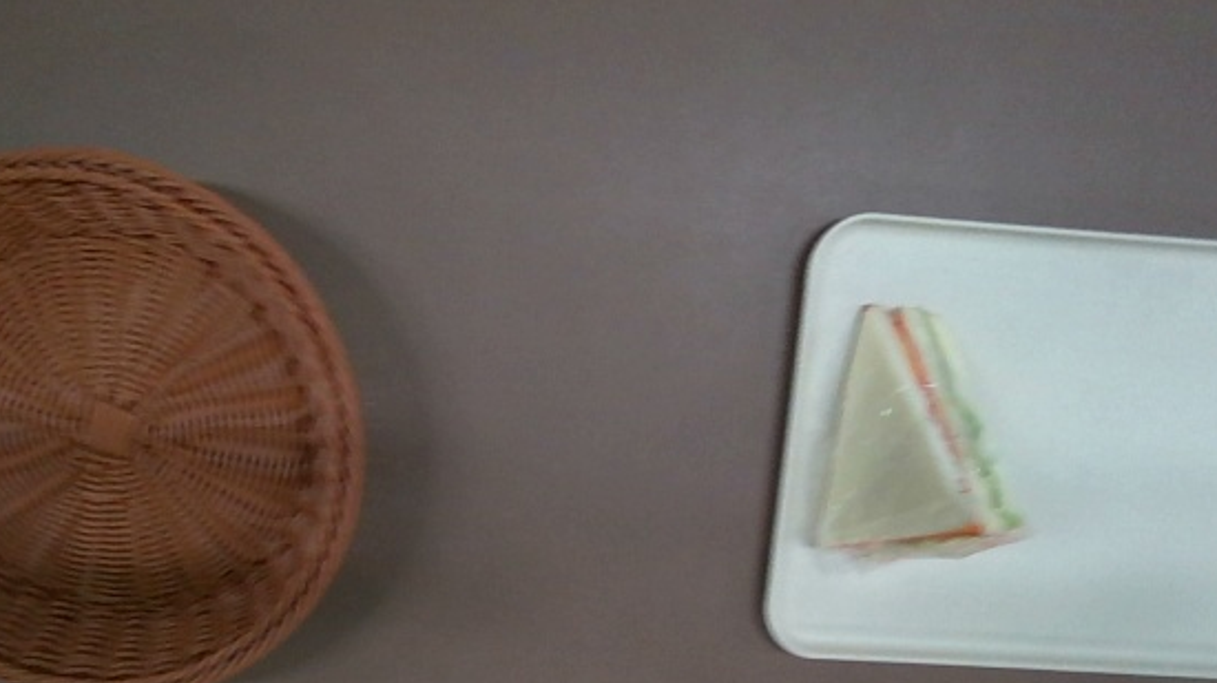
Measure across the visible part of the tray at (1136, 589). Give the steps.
True size ~ 26.9 cm
Opposite edges: (1003, 665), (1025, 228)
Apparent size = sqrt((1025 - 1003)**2 + (665 - 228)**2) = 438 px
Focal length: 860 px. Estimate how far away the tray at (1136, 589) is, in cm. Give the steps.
Depth = focal length * true size / apparent size = 860 * 26.9 / 438 = 52.8 cm
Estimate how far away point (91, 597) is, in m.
0.506
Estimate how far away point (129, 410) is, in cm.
48.4
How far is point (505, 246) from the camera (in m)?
0.486
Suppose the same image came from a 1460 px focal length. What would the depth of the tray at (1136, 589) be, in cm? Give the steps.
Depth = focal length * true size / apparent size = 1460 * 26.9 / 438 = 89.7 cm
